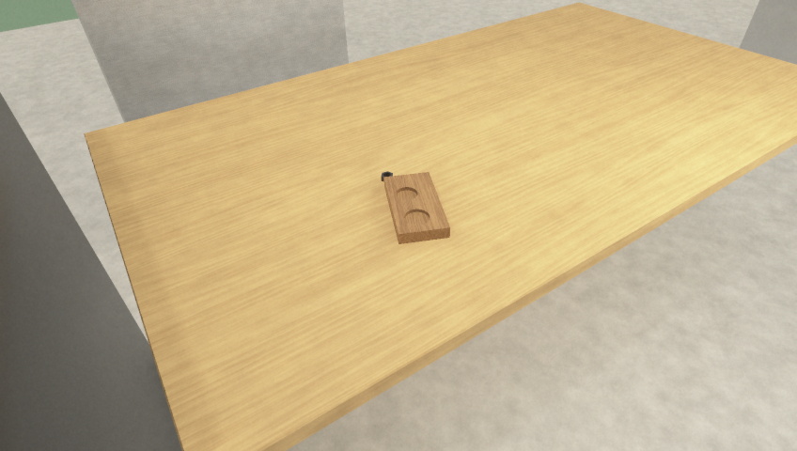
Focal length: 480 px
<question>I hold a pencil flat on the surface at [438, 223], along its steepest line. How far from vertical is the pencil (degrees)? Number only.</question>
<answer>90</answer>
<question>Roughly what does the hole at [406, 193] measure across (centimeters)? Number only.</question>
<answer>4</answer>
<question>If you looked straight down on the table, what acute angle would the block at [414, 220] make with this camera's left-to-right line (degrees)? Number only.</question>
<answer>81</answer>
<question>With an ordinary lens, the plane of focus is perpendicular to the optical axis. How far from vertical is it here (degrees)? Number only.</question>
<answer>40</answer>
